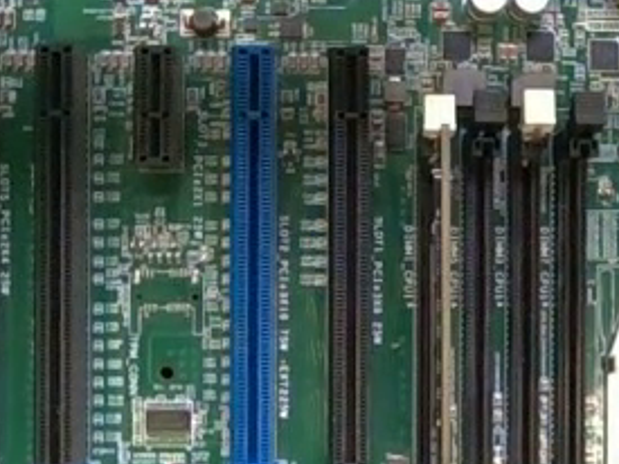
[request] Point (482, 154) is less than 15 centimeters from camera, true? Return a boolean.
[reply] false
